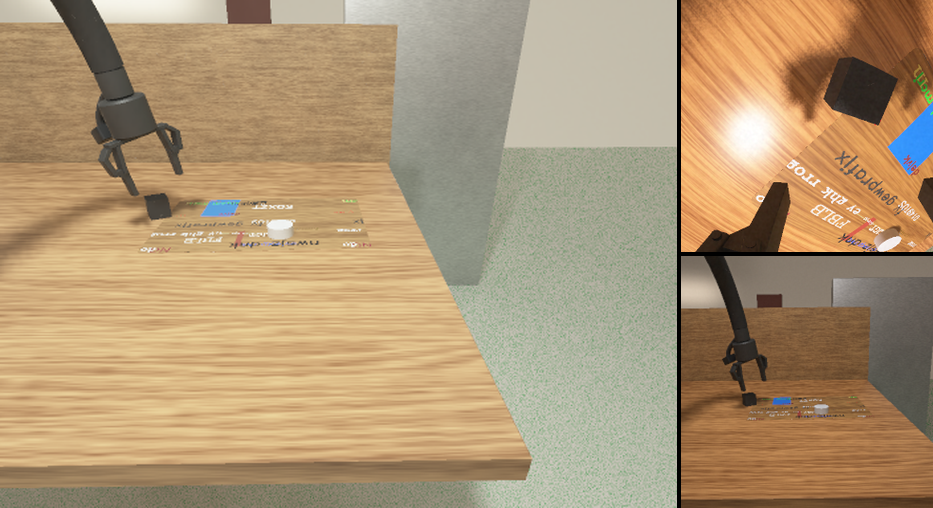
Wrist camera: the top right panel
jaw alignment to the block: Right: 0.3 cm / up: 5.2 cm
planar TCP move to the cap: Right: 7.4 cm / down: 16.9 cm
